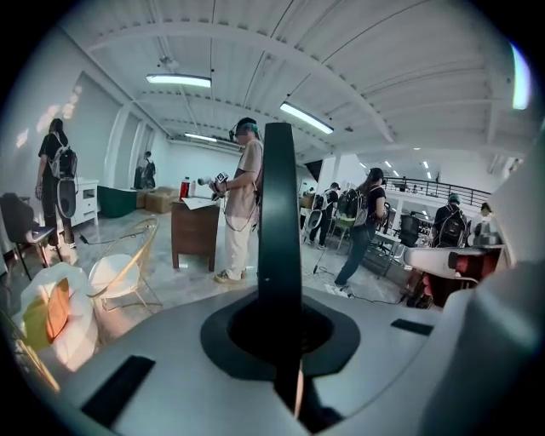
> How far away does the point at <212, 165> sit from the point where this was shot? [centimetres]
445.9 cm
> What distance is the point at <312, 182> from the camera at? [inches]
221.7 in
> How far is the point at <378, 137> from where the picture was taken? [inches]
78.9 in
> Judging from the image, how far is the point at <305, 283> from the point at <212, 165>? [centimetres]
496.0 cm
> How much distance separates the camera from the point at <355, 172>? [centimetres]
379.5 cm
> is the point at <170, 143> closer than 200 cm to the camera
No
